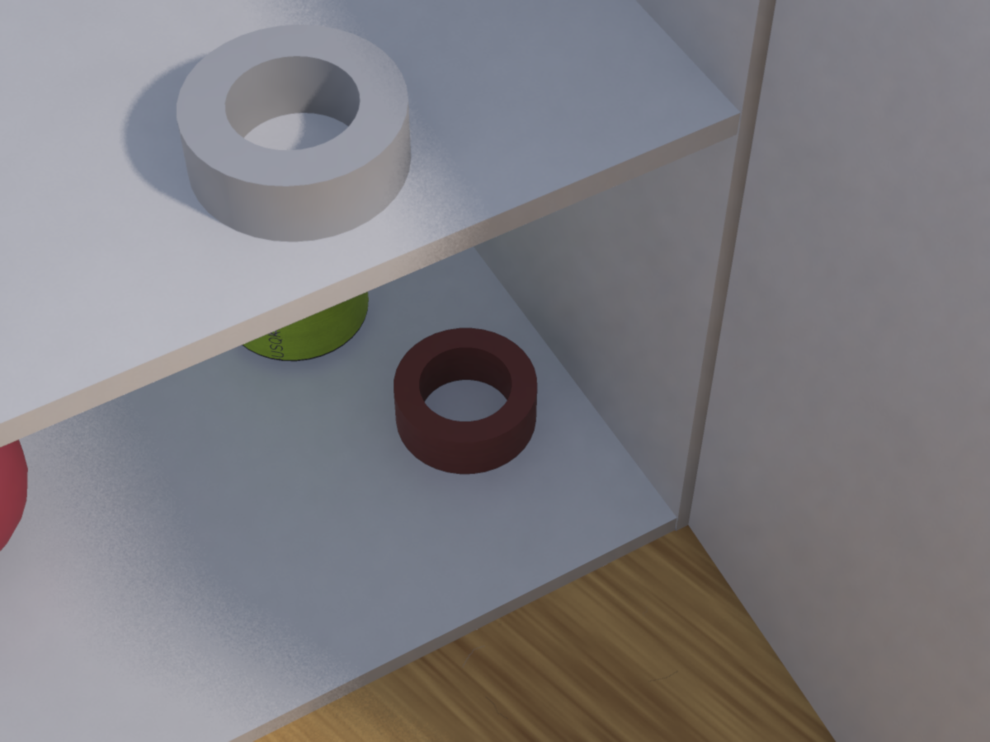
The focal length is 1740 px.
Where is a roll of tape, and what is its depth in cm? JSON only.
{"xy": [305, 178], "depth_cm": 39.6}
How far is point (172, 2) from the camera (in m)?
0.46
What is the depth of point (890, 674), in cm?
48.7
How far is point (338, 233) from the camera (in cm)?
41.1
